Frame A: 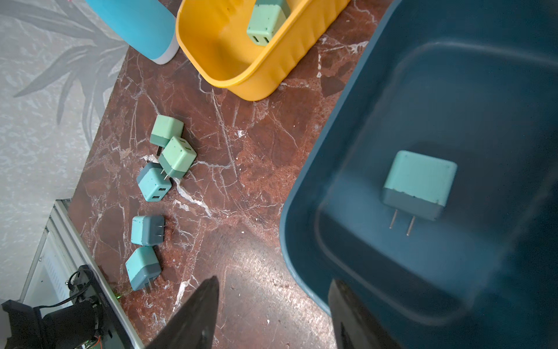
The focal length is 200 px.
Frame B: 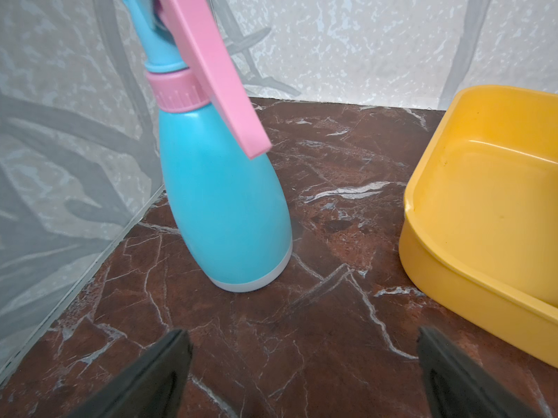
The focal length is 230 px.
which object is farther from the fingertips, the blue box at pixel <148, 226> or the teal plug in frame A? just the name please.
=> the blue box
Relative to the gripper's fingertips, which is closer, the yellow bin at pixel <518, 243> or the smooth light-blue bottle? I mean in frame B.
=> the smooth light-blue bottle
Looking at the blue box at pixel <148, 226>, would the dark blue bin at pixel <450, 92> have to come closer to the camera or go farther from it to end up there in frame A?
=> farther
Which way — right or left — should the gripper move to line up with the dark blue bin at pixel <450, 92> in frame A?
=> right
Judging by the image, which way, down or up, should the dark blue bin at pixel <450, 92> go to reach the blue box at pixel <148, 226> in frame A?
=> down
